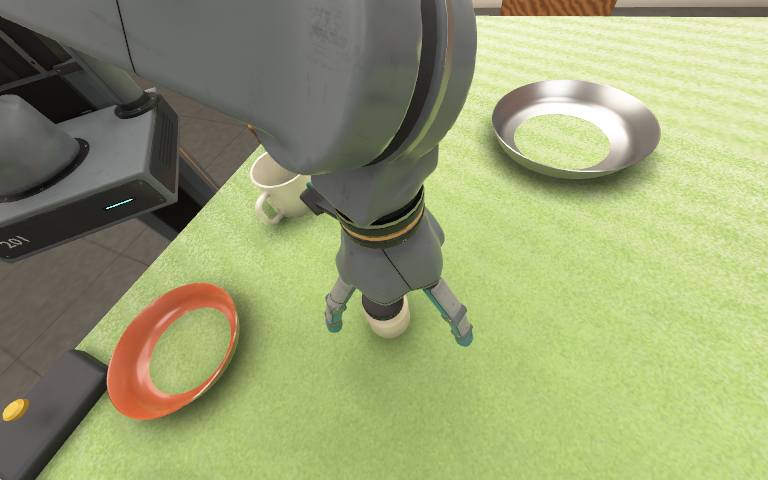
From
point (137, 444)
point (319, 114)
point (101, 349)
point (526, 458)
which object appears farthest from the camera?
point (101, 349)

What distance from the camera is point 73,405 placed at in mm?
343

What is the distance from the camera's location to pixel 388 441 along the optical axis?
299 mm

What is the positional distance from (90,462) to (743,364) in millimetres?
751

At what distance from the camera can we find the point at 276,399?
1.100 ft

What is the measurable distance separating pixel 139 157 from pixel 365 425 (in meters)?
0.562

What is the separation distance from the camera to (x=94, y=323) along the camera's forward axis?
4.404 ft

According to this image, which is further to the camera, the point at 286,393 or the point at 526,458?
the point at 286,393

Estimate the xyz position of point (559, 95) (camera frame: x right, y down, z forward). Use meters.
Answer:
(0.357, -0.294, 0.555)

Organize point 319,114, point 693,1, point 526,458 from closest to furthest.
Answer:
point 319,114
point 526,458
point 693,1

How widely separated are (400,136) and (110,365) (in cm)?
48.4

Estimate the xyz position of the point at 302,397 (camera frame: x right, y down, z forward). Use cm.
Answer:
(-10.0, 19.2, 33.3)

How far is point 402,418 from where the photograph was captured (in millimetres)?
308

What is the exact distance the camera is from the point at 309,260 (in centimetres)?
43.8

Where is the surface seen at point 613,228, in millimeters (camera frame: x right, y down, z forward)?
(338, -17, 402)

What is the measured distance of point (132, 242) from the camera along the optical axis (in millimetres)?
1606

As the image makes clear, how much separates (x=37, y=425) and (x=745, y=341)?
2.759 feet

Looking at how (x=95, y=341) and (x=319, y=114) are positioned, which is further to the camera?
(x=95, y=341)

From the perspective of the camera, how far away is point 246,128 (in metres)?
2.108

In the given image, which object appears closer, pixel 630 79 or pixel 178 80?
pixel 178 80

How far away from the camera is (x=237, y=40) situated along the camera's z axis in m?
0.085

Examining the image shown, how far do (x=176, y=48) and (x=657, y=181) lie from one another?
614 mm

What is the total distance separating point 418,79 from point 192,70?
7.8 cm
